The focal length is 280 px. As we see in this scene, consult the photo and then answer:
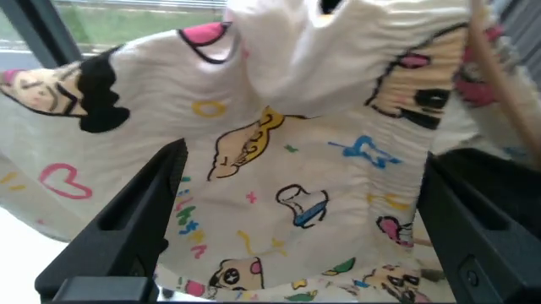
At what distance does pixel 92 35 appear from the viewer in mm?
1176

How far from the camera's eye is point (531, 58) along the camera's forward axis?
98.9 cm

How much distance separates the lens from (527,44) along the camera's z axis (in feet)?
3.139

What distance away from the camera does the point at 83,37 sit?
3.880 ft

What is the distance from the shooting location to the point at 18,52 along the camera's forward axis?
1215mm
